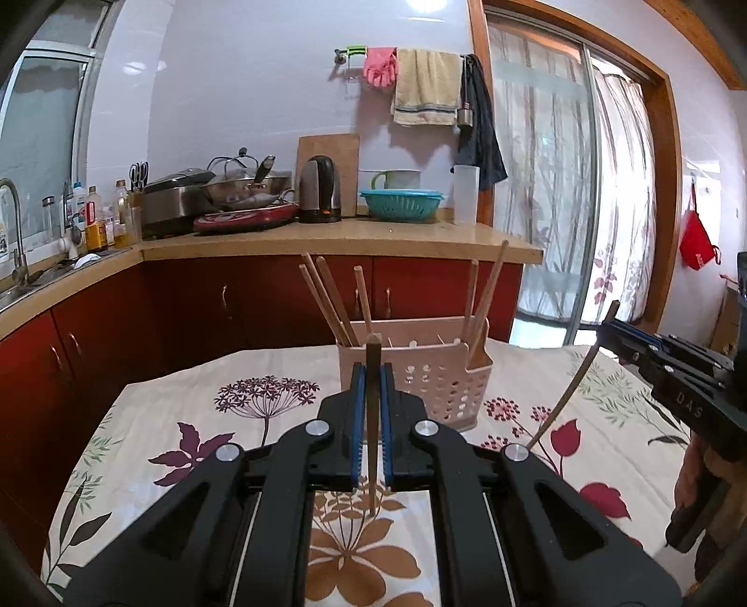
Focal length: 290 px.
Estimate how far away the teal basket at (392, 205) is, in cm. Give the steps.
Actual size: about 23.5 cm
Edges: (367, 204), (438, 206)
Size in pixels = sqrt((438 - 367)^2 + (206 - 204)^2) = 71 px
Distance from the camera = focal length * actual size / size in pixels = 290 * 23.5 / 71 = 96.0 cm
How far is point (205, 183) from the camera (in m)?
0.873
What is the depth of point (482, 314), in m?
0.336
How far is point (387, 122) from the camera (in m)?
1.004
